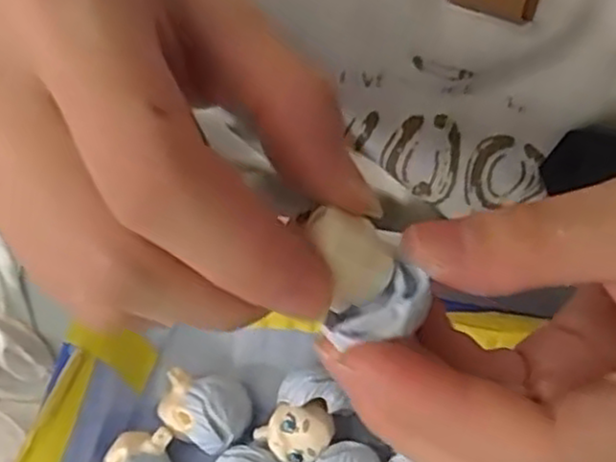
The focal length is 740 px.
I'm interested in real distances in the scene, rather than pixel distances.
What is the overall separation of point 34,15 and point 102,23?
0.011m

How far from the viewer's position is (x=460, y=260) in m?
0.150

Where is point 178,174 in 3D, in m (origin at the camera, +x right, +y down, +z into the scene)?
(-0.020, -0.009, 0.118)

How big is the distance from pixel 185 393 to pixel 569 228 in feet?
0.434

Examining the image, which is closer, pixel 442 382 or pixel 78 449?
pixel 442 382

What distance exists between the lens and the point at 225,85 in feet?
0.504

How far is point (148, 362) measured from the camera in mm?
248

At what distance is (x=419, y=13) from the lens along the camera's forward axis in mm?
224

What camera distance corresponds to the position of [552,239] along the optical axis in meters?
0.149

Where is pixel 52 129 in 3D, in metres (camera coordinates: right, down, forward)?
(-0.042, -0.016, 0.126)

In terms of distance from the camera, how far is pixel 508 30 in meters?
0.218

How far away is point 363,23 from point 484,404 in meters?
0.142

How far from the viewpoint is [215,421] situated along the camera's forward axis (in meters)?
0.222

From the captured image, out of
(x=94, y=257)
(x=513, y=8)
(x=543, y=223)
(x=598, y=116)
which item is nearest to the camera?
(x=94, y=257)

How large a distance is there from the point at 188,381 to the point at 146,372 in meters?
0.022

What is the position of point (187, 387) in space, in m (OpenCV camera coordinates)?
(-0.038, 0.049, 0.230)

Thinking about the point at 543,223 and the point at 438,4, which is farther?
the point at 438,4

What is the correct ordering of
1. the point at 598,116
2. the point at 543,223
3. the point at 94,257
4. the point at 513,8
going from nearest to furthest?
the point at 94,257
the point at 543,223
the point at 513,8
the point at 598,116

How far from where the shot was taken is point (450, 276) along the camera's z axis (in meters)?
0.150

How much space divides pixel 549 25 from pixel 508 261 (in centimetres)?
9.7

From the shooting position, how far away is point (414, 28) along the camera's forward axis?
22.9 centimetres

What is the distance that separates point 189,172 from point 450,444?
0.071 metres

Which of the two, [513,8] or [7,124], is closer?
[7,124]
